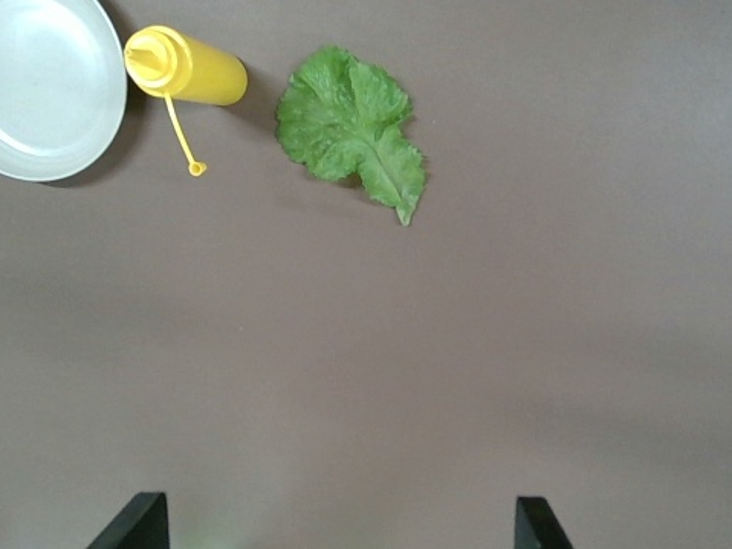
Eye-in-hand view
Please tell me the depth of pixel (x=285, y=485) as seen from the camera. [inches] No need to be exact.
Looks like 26in.

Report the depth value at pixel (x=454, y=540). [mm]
Roughly 649mm.

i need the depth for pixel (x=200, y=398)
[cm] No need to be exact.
64cm or so.

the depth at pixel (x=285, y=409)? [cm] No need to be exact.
63cm from the camera.

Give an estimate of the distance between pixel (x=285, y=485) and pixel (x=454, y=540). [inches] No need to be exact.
~8in

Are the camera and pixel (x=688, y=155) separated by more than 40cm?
yep

